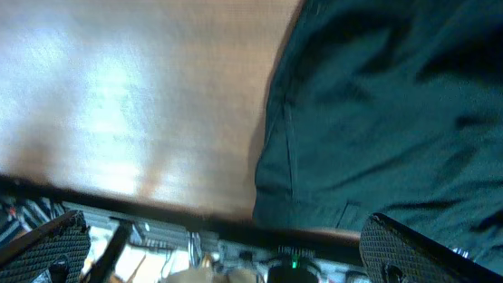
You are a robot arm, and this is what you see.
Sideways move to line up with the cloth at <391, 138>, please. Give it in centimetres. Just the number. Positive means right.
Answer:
13.1
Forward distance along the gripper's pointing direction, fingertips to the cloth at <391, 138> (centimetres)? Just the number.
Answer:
13.3
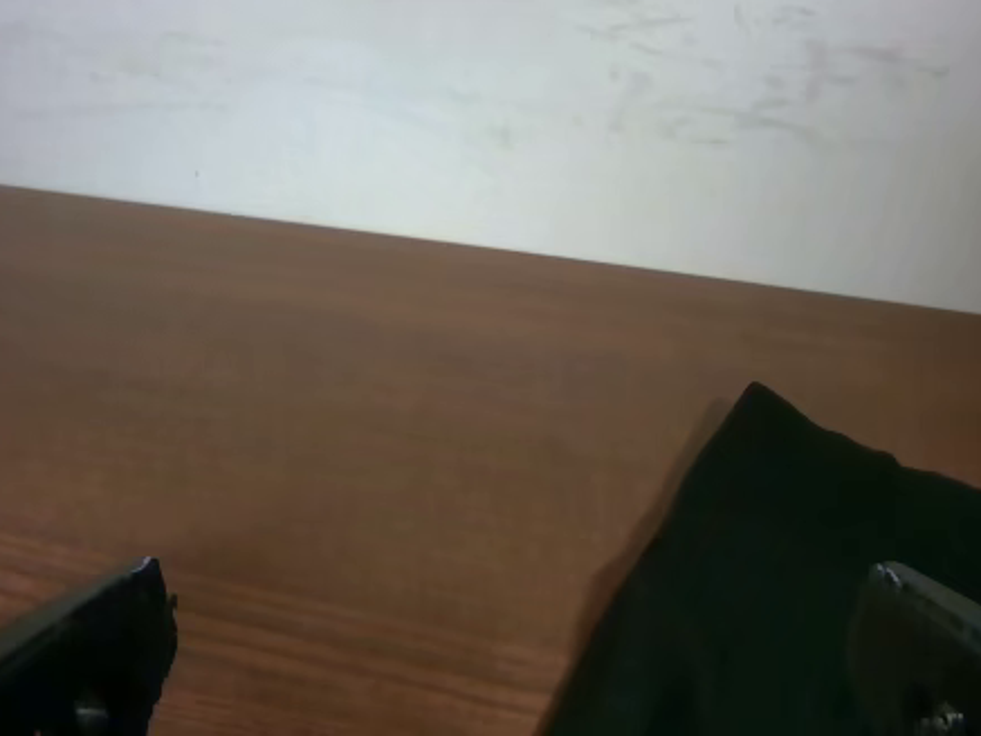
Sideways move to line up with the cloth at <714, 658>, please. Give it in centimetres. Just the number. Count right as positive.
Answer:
7.6
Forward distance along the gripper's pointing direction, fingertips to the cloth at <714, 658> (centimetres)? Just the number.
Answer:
12.6
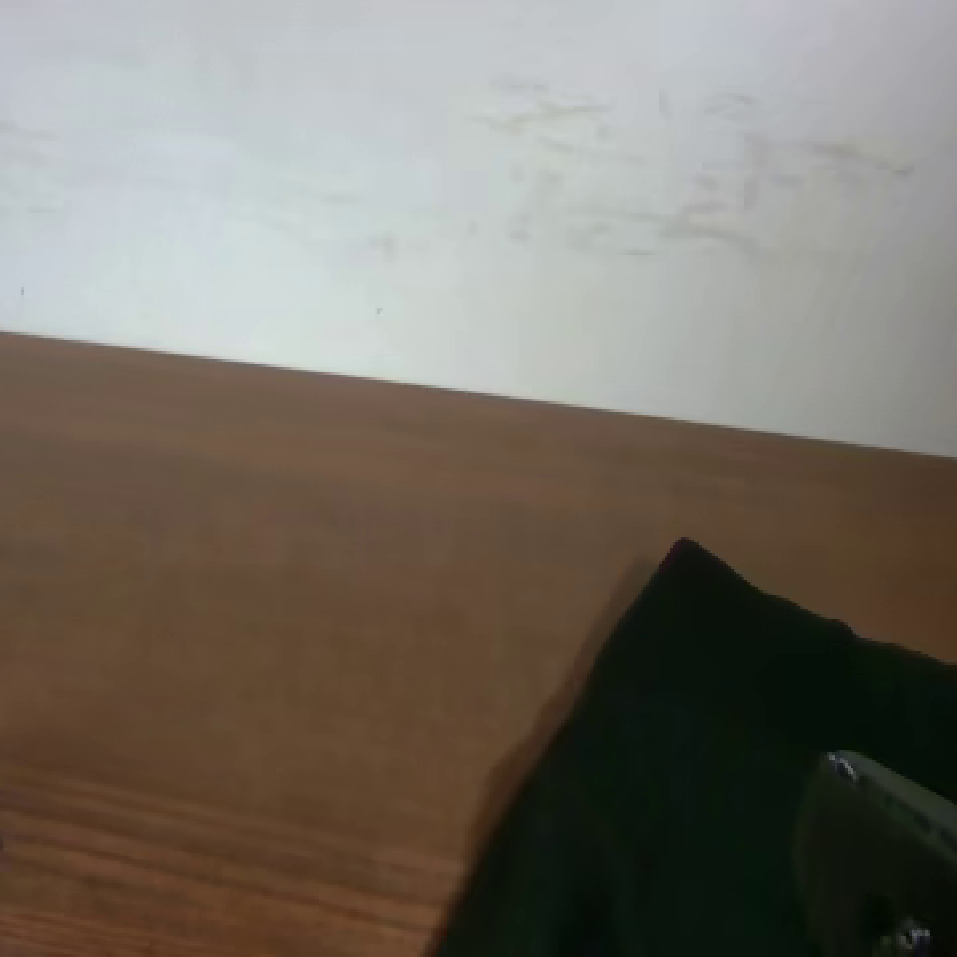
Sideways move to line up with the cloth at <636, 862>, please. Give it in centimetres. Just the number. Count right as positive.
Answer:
7.6
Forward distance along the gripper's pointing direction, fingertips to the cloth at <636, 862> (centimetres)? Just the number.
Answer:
12.7
